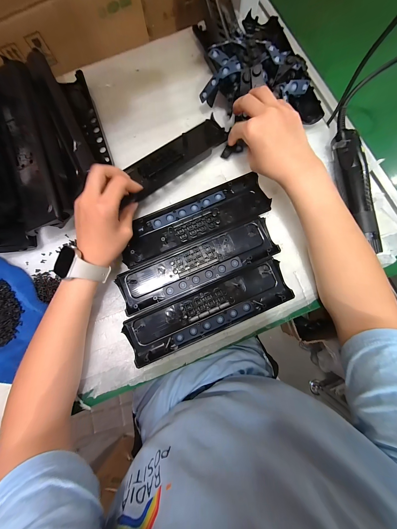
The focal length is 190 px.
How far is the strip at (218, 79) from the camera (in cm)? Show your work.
Edge pixels: (200, 98), (239, 63)
Real span ≈ 8.4 cm
Span in pixels = sqrt((239 - 200)^2 + (98 - 63)^2) = 52 px
Depth = focal length * real span / span in pixels = 190 * 8.4 / 52 = 30.7 cm
